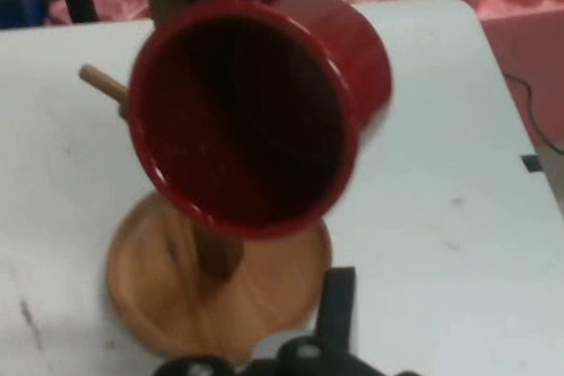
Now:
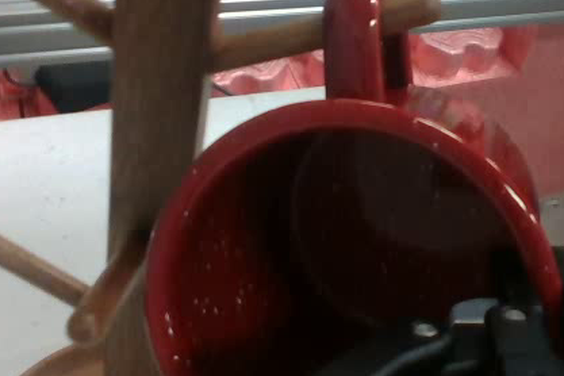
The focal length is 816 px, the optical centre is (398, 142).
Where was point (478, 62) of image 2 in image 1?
out of view
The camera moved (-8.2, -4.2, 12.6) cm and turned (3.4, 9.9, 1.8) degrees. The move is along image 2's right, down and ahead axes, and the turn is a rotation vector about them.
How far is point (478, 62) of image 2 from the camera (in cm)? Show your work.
Same point in image 1: out of view, so can't triangulate
Depth by eye ~ 109.8 cm
